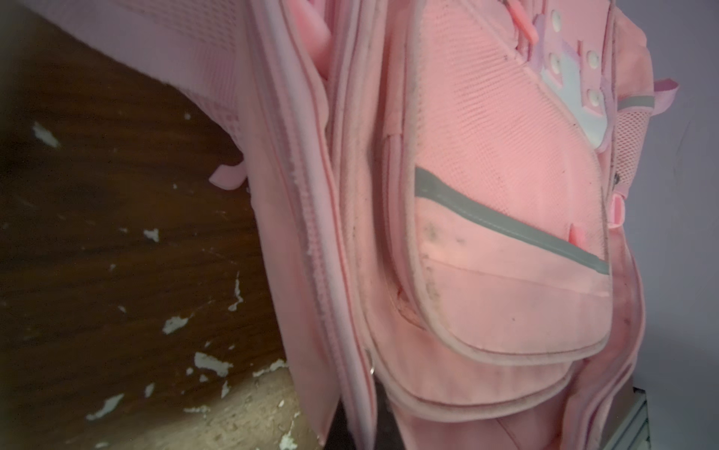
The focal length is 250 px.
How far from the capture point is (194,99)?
11.4cm

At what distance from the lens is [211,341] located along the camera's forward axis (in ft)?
0.381

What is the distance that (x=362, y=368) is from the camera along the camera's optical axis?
7.2cm

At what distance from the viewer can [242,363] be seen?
12.2 cm

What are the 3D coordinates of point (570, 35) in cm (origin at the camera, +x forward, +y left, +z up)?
(17.8, -15.0, 12.8)

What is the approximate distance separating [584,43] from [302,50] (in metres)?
0.237

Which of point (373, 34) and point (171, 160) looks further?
point (171, 160)

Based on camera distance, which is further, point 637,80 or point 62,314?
point 637,80

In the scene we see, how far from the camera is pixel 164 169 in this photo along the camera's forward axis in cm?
10.9

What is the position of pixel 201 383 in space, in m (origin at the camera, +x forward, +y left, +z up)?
(0.113, 0.071, -0.066)

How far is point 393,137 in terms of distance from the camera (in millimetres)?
83

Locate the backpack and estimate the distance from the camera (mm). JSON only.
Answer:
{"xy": [485, 195], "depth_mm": 108}

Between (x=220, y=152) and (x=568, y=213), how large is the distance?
20.0 cm

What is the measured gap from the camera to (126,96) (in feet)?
0.339

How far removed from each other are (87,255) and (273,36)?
10.5 cm

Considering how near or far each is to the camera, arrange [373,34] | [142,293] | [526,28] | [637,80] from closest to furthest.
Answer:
1. [373,34]
2. [142,293]
3. [526,28]
4. [637,80]

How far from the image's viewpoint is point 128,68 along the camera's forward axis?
104 mm
